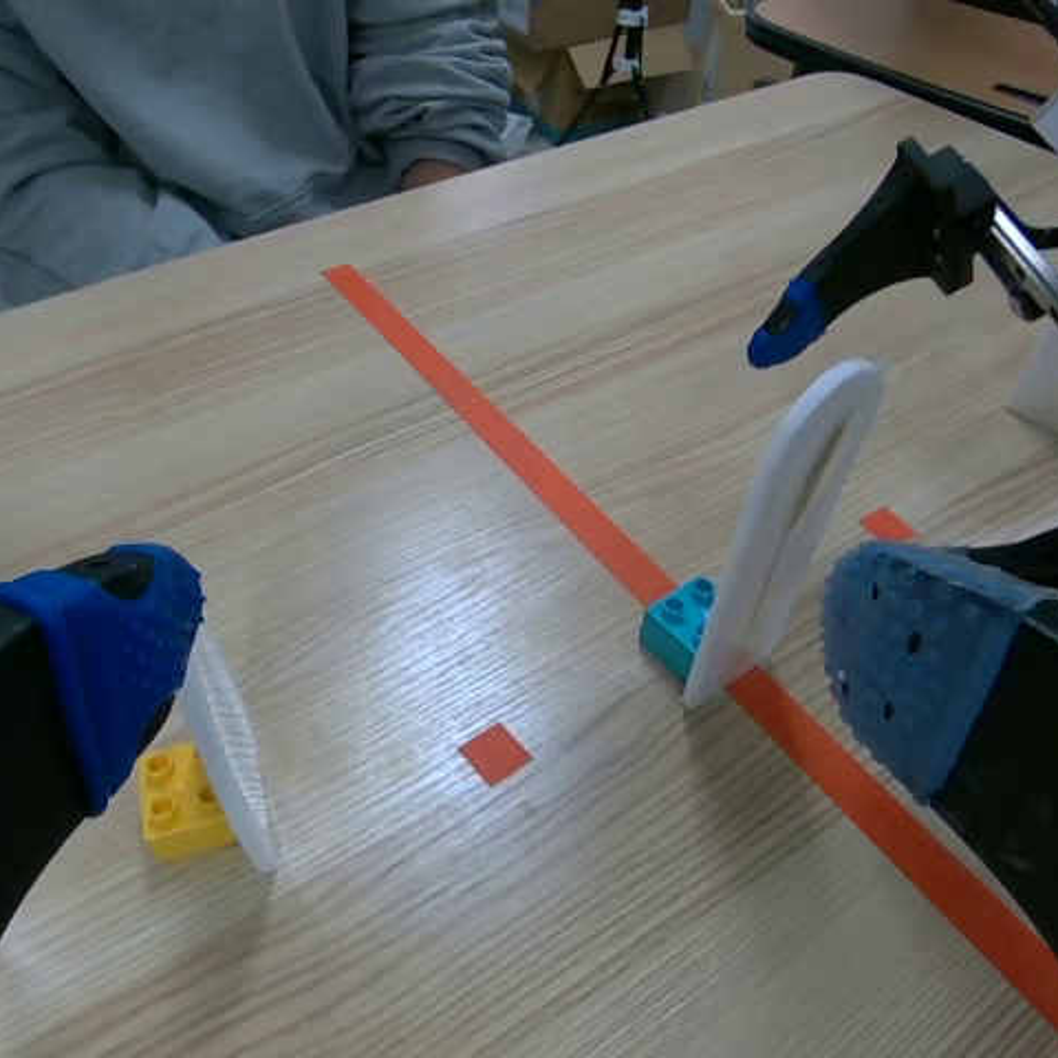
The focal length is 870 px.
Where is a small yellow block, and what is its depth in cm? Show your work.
Location: (184, 821)
Endpoints: (166, 749), (193, 851)
Size in the image = sqrt((193 - 166)^2 + (851 - 749)^2) = 106 px
True size: about 3.5 cm
Distance from the camera = focal length * true size / size in the image = 870 * 3.5 / 106 = 28.7 cm
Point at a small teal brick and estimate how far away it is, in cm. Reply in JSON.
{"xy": [673, 622], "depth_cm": 33.5}
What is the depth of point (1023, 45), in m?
0.769
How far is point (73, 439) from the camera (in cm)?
43.2
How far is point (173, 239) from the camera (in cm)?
71.9
